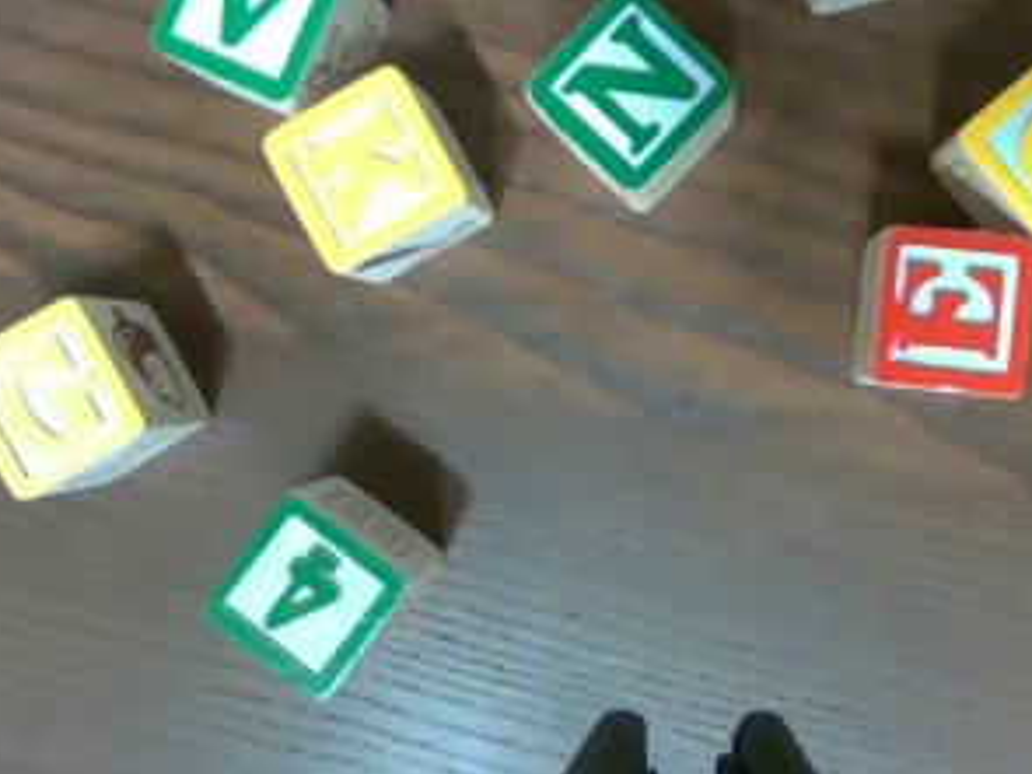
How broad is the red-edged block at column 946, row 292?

0.031 metres

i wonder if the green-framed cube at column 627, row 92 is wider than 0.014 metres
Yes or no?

yes

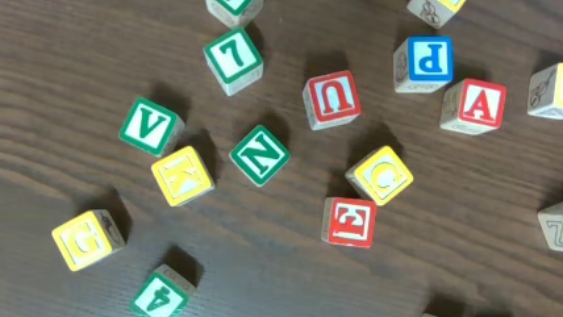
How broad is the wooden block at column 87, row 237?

0.037 metres

